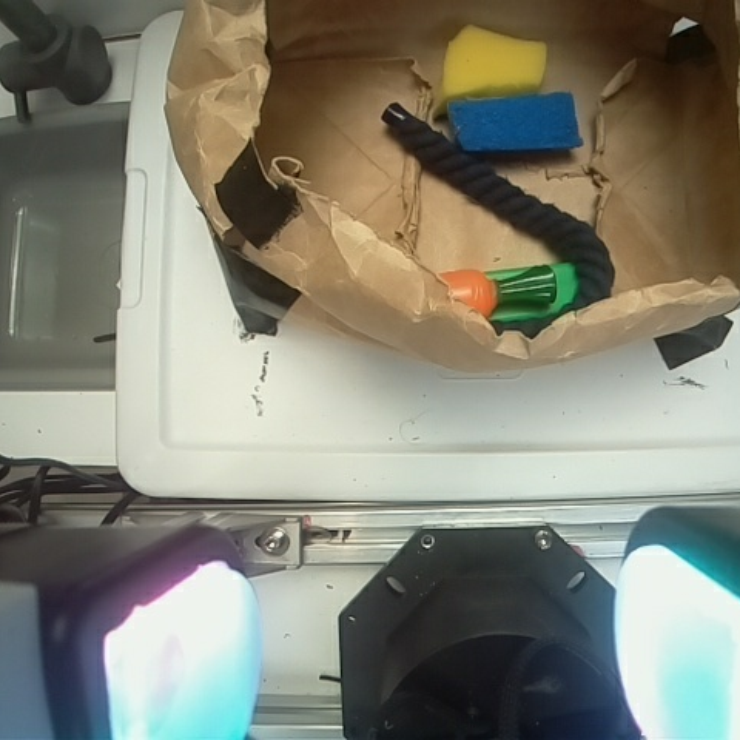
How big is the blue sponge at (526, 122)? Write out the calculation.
Physical size: about 6.8 cm
Opposite edges: (452, 125), (577, 121)
Size in the image = sqrt((577 - 452)^2 + (125 - 121)^2) = 125 px
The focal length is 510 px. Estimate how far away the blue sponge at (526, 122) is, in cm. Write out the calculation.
Depth = focal length * physical size / size in the image = 510 * 6.8 / 125 = 27.7 cm
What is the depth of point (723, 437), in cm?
27.6
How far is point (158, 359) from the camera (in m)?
0.28
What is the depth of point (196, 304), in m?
0.28
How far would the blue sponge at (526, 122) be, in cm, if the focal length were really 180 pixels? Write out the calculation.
Depth = focal length * physical size / size in the image = 180 * 6.8 / 125 = 9.8 cm
